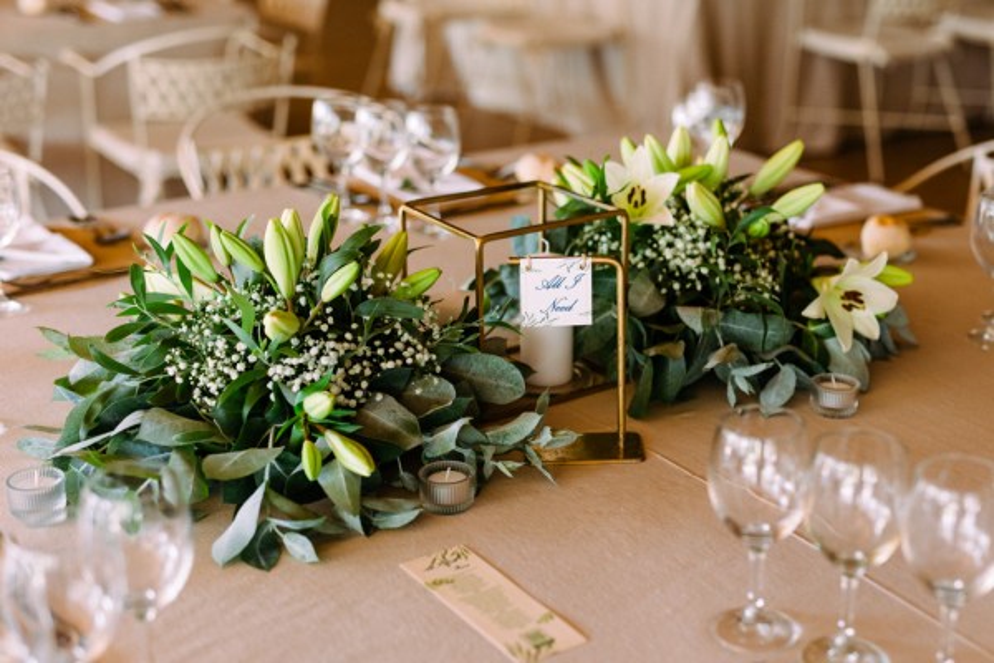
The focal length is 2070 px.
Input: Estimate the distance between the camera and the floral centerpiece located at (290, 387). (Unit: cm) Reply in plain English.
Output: About 191 cm.
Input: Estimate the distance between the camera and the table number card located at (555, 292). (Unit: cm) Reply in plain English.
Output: About 199 cm.
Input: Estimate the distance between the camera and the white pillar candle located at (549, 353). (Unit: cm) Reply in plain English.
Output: About 216 cm.
